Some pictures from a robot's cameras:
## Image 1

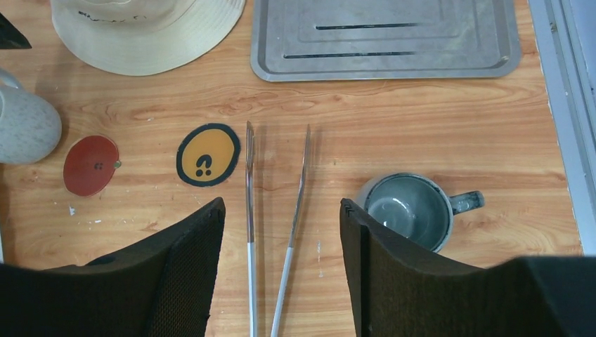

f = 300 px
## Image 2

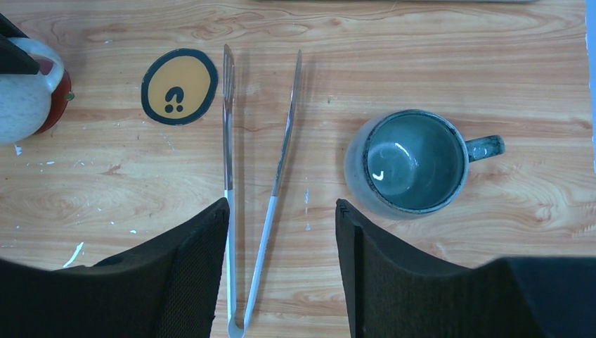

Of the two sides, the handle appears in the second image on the right.
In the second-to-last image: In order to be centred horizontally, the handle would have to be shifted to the left.
